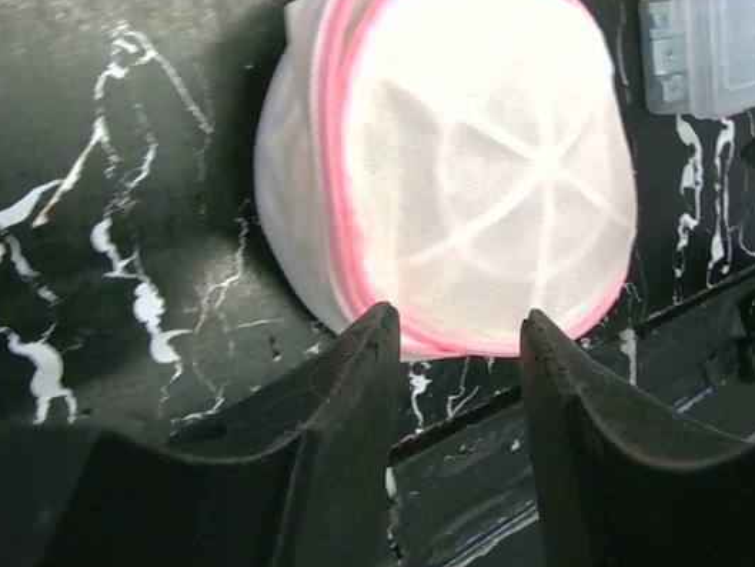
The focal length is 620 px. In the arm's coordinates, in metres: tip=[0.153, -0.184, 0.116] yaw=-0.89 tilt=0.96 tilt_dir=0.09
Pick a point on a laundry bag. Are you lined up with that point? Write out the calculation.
Laundry bag: at (446, 202)
Where the gripper would land, going straight down: (352, 282)
Error right in the picture ≈ 0.033 m
Error up in the picture ≈ 0.023 m
Picture right, in the arm's axes = (cos(yaw), sin(yaw)) = (cos(-0.89), sin(-0.89)) = (0.629, -0.777)
Picture up, in the arm's axes = (-sin(yaw), cos(yaw)) = (0.777, 0.629)
Move = error right × picture right + error up × picture up = 0.033 × (0.629, -0.777) + 0.023 × (0.777, 0.629) = (0.039, -0.011) m
Goal = tip + move = (0.153, -0.184) + (0.039, -0.011) = (0.192, -0.195) m
Distance to move = √(0.039² + (-0.011)²) = 0.041 m
Lined up (within 0.02 m)? 0.041 ≥ 0.02, so no
